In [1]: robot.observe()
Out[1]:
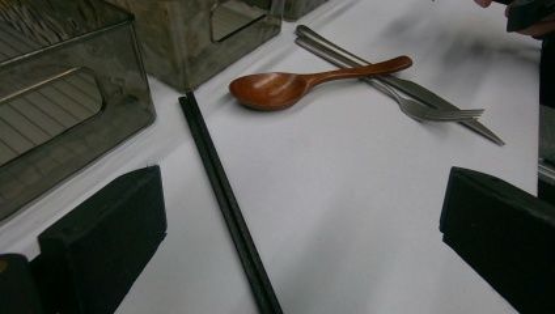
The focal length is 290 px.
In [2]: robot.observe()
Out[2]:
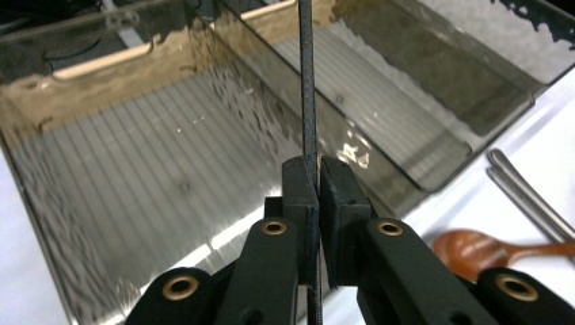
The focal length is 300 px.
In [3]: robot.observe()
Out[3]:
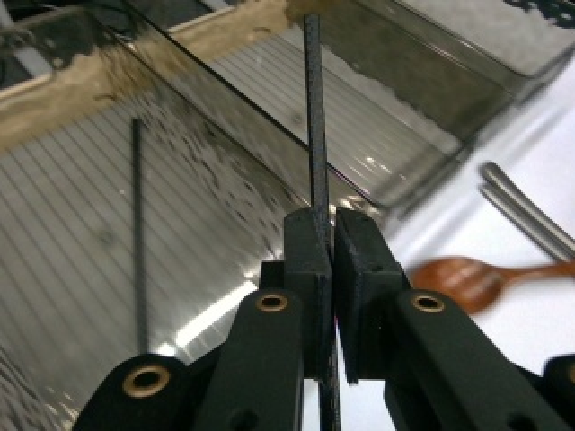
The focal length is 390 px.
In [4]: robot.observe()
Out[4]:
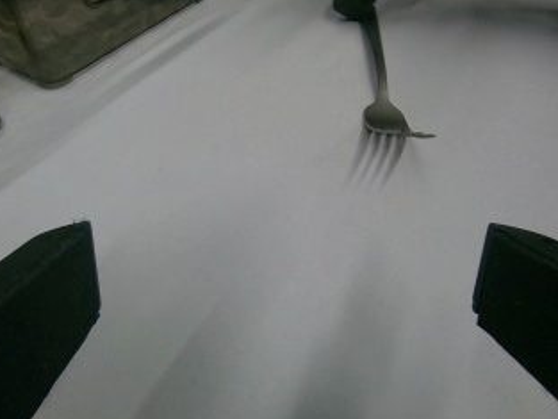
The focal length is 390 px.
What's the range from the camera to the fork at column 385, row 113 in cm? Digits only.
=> 22.2
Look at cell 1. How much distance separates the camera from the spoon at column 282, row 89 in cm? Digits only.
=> 23.1
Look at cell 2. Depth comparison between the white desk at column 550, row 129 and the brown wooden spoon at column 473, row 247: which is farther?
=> white desk
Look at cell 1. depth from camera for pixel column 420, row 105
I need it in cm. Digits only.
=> 25.7
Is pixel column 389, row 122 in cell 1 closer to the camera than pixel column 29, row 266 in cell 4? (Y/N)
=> N
